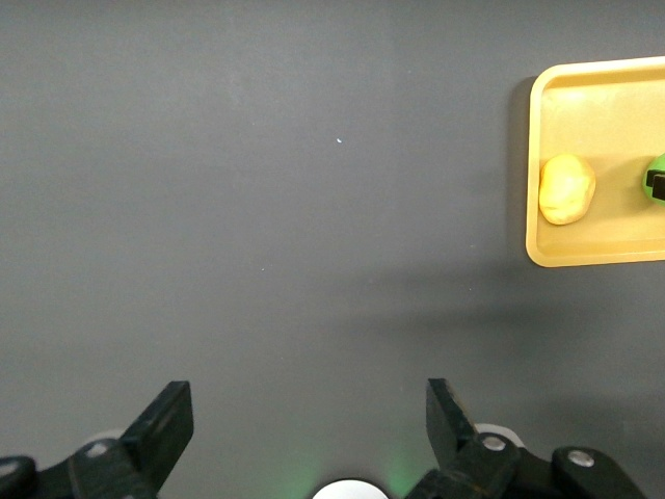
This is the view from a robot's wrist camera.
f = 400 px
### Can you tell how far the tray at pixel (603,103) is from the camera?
Around 53.5 cm.

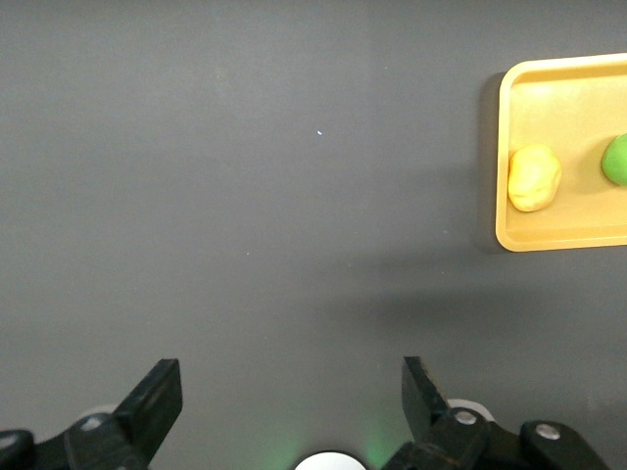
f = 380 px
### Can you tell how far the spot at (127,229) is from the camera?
Around 59.1 cm.

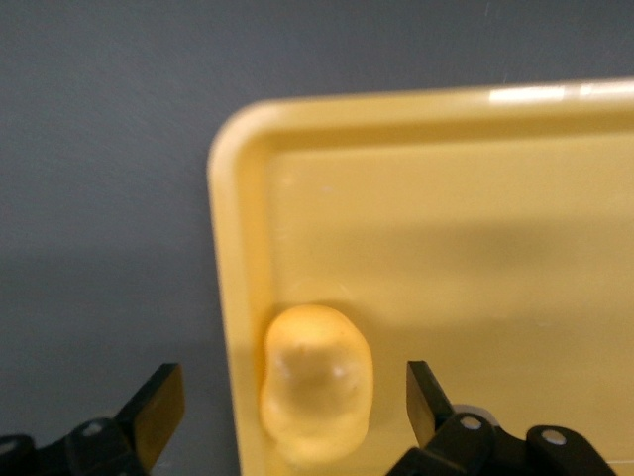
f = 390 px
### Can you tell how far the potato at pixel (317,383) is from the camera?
Around 20.0 cm.

